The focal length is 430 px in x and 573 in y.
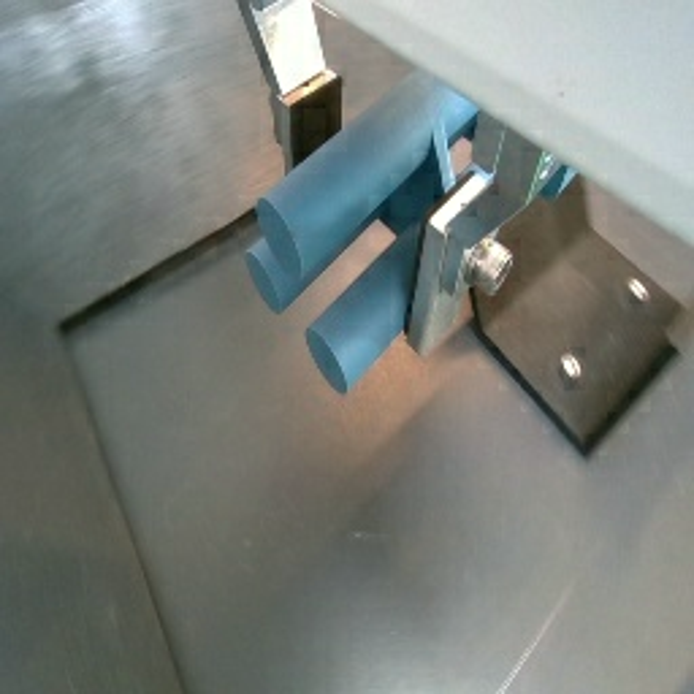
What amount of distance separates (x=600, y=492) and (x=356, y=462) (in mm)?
128

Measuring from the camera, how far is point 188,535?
0.202 m

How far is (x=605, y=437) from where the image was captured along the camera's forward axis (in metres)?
0.229

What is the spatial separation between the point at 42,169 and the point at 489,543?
282 mm

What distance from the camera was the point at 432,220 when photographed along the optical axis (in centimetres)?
10.9

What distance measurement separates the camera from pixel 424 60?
74mm

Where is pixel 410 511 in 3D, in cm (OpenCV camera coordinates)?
(3.6, 6.0, 21.1)

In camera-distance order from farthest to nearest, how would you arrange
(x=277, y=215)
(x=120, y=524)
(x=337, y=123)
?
(x=120, y=524) > (x=337, y=123) > (x=277, y=215)

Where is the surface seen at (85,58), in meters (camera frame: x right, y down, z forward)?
(-0.146, -0.126, 0.242)

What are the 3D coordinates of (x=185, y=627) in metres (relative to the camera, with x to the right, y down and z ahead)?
(-0.067, 0.091, 0.184)

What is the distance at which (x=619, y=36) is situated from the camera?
0.184ft

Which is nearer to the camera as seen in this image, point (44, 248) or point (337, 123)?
point (337, 123)

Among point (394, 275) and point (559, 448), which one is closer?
point (394, 275)

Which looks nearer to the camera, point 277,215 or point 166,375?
point 277,215

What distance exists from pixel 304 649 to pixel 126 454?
0.384 feet

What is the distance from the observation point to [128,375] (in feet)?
0.787

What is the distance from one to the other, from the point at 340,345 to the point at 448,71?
2.35 inches

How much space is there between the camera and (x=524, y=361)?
0.247 metres

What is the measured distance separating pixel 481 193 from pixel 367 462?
137 mm

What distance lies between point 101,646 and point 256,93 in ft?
0.836

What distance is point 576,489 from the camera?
220mm

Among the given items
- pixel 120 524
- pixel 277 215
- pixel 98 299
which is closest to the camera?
pixel 277 215

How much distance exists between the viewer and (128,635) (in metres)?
0.165
